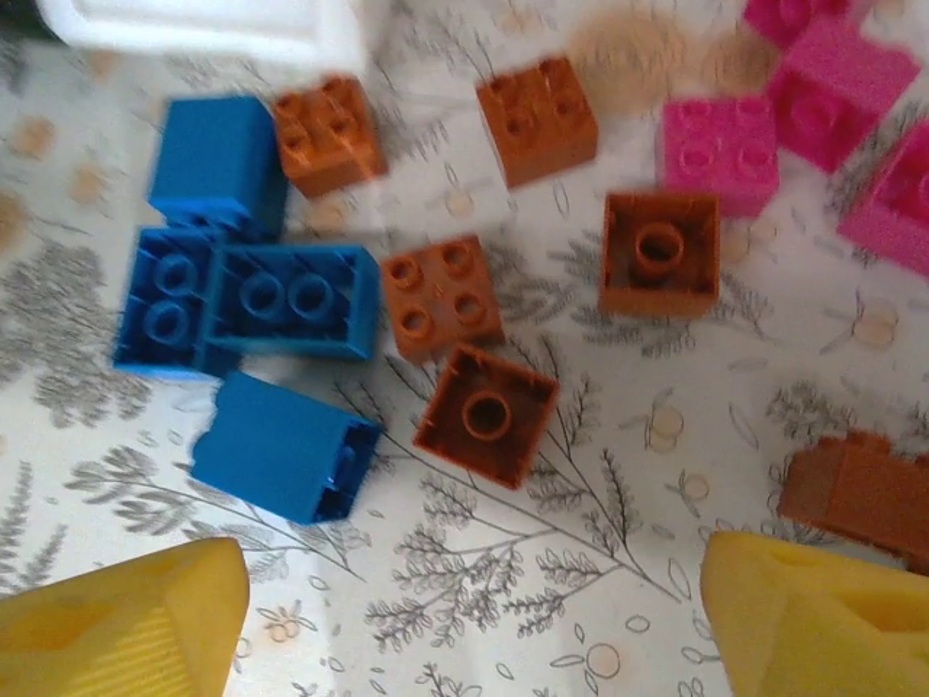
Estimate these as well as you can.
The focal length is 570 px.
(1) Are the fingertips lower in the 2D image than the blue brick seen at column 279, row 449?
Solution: yes
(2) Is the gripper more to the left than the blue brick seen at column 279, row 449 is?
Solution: no
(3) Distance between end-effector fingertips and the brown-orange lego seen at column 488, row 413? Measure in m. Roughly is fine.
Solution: around 0.07 meters
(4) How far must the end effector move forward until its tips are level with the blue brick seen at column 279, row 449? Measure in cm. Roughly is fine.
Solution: around 6 centimeters
